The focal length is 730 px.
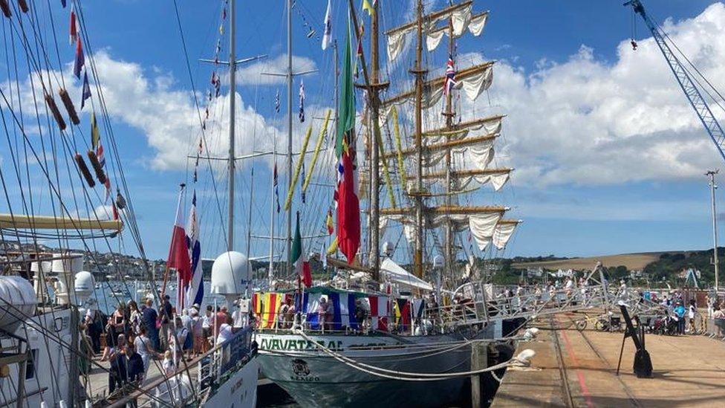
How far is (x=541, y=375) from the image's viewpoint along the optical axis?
792 inches

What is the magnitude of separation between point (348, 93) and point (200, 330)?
27.8ft

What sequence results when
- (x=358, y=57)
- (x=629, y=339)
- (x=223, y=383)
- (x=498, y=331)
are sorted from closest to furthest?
(x=223, y=383) → (x=358, y=57) → (x=629, y=339) → (x=498, y=331)

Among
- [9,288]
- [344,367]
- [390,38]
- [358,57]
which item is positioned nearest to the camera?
[9,288]

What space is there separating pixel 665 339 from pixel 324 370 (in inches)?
705

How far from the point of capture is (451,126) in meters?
63.6

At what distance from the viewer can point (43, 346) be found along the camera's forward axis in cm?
1248

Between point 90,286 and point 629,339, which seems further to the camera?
point 629,339

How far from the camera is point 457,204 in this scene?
62.0m

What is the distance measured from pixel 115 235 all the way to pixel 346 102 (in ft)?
29.3

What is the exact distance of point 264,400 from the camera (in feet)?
86.1

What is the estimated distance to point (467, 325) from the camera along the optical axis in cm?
2720

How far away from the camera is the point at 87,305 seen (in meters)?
21.7

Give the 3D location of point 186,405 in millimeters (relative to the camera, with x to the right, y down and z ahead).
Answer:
(-2989, 3411, 12297)

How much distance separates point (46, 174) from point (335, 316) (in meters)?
12.3

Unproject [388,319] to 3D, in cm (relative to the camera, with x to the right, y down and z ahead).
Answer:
(78, 352, 2203)

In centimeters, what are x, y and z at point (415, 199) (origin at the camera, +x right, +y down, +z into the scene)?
(303, -25, 4147)

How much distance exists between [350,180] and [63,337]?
33.9 ft

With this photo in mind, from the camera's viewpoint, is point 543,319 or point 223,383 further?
point 543,319

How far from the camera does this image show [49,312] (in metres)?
12.5

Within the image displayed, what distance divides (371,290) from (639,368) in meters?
8.75

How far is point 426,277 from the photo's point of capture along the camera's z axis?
42875mm

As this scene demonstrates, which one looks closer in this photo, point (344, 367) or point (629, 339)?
point (344, 367)
